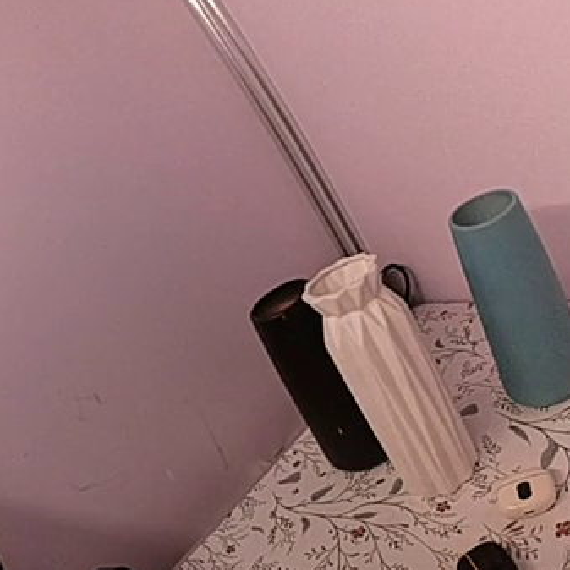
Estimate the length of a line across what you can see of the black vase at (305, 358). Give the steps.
Actual size: about 21.9 cm
Endpoints: (273, 290), (357, 469)
Size in the image = sqrt((357 - 273)^2 + (469 - 290)^2) = 198 px
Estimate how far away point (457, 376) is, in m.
0.668
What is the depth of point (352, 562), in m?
0.528
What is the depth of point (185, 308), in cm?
74.2
